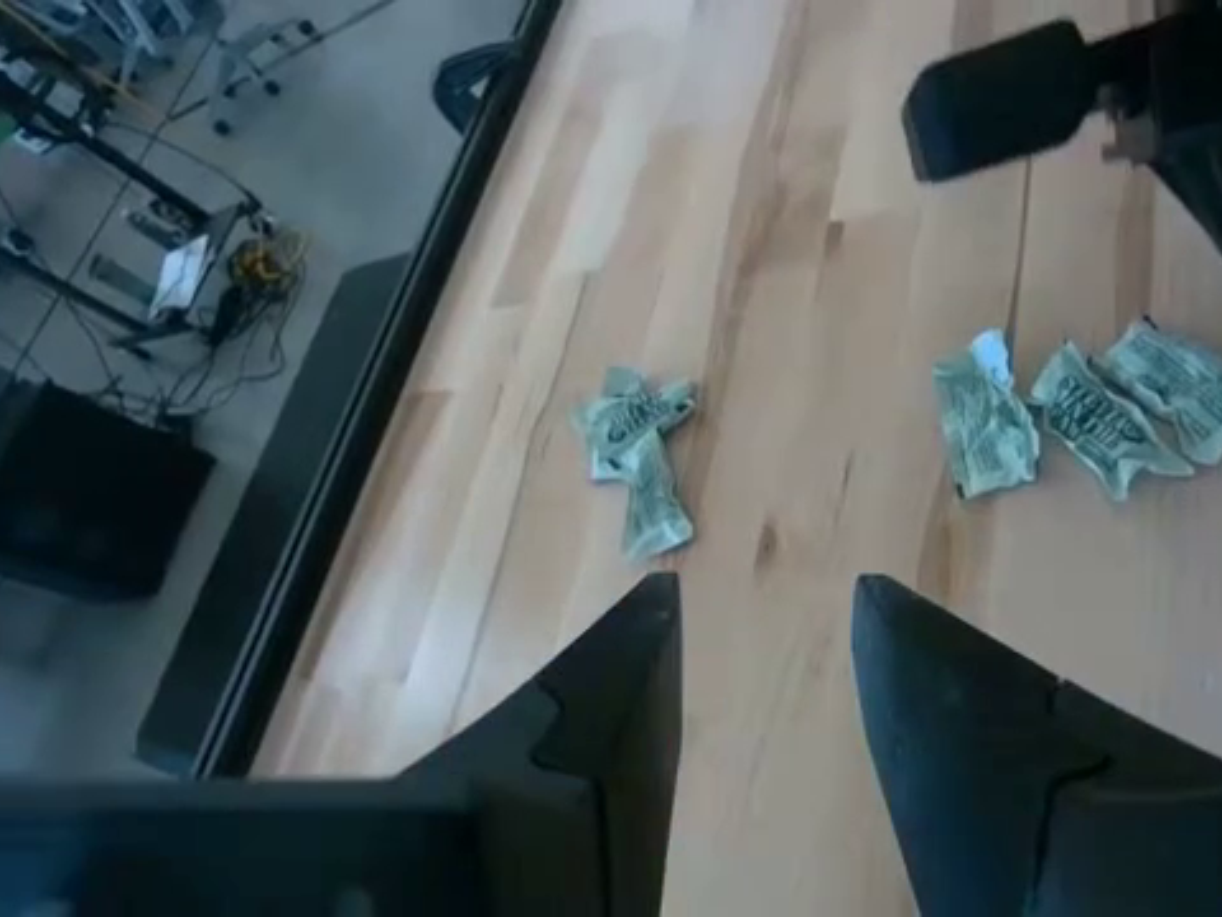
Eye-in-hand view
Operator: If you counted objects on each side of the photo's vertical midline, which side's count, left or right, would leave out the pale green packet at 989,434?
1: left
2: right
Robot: 1
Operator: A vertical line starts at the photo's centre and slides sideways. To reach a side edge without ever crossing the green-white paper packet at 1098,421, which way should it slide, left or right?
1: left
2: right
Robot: 1
